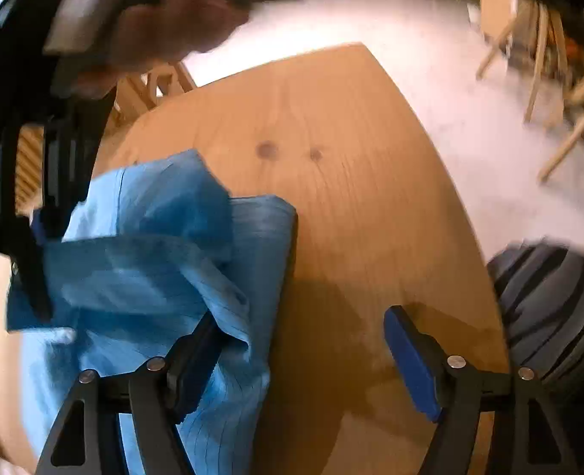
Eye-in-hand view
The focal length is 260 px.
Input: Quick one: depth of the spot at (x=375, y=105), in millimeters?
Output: About 194 millimeters
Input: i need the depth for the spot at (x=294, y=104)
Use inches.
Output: About 8.6 inches
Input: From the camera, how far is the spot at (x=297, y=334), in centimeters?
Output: About 13.6 centimeters
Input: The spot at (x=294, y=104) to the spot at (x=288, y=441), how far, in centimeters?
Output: About 25.8 centimeters
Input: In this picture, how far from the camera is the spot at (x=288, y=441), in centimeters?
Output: About 10.9 centimeters
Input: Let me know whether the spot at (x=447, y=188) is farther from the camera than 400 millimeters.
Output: No
